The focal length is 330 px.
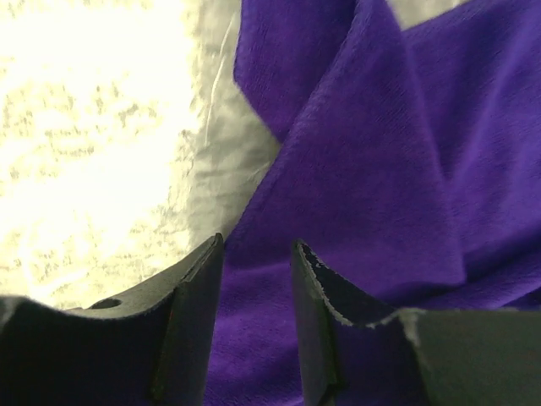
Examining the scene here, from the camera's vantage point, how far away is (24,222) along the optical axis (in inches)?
5.54

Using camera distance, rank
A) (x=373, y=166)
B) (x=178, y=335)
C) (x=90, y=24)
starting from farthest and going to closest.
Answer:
1. (x=373, y=166)
2. (x=90, y=24)
3. (x=178, y=335)

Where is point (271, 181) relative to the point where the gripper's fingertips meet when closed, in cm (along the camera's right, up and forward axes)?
(0.7, 2.8, -0.9)

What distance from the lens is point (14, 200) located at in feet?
0.45

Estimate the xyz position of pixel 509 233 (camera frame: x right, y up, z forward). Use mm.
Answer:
(127, -15, 173)

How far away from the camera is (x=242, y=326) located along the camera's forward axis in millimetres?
177

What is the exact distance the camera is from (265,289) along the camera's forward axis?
0.546 ft

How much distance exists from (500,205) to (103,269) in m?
0.20

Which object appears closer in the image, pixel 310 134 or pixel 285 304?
pixel 310 134

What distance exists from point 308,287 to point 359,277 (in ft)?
0.29

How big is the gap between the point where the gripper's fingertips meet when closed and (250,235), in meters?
0.005

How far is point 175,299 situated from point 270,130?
0.269ft

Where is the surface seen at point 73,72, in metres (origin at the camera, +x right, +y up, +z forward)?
(-0.071, 0.048, 0.119)

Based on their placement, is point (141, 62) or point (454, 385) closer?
point (454, 385)

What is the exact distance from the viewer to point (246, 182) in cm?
14.6

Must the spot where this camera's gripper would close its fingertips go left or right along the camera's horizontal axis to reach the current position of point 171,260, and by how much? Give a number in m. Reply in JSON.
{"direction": "left", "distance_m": 0.041}

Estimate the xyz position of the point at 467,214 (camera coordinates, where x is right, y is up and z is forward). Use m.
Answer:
(0.100, -0.005, 0.165)

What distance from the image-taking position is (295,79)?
0.419 ft

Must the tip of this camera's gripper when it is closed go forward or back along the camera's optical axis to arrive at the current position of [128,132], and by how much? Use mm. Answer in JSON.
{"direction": "back", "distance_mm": 19}

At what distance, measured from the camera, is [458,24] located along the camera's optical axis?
12.6cm

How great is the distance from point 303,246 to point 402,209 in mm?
55

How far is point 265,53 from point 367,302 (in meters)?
0.09

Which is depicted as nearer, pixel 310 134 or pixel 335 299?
pixel 335 299

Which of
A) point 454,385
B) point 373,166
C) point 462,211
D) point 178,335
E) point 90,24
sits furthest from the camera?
point 462,211

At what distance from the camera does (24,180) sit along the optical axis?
0.13 metres

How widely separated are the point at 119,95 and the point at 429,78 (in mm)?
123

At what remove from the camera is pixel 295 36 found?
121 millimetres
